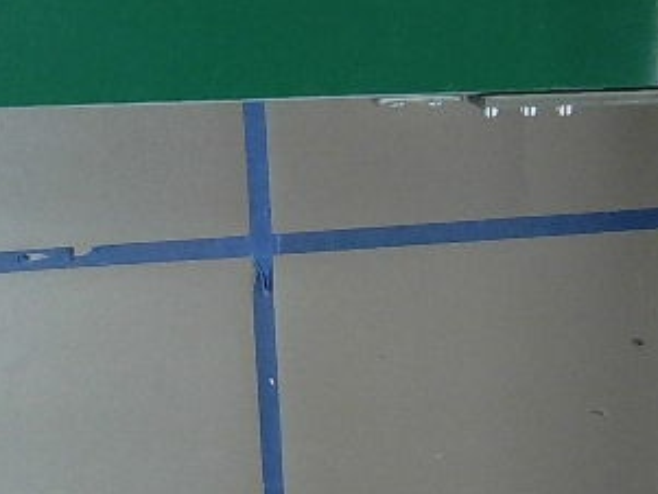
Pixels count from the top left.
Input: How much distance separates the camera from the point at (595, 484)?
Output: It's roughly 52.0 cm from the lens.
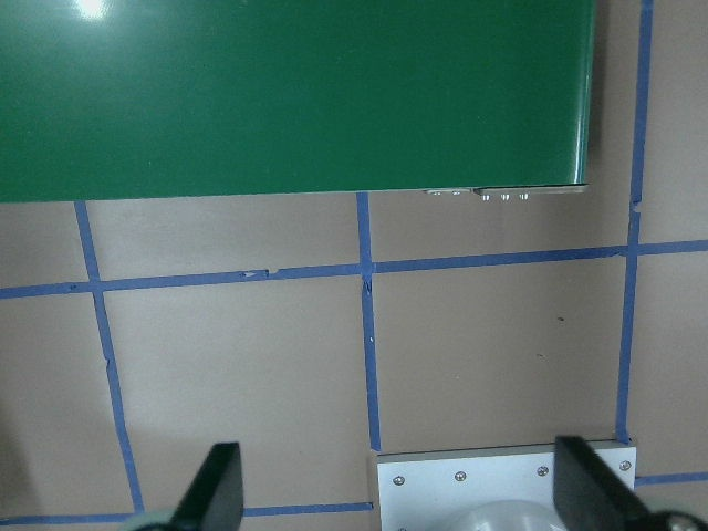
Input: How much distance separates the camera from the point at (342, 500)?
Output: It's roughly 52.5 cm from the lens.
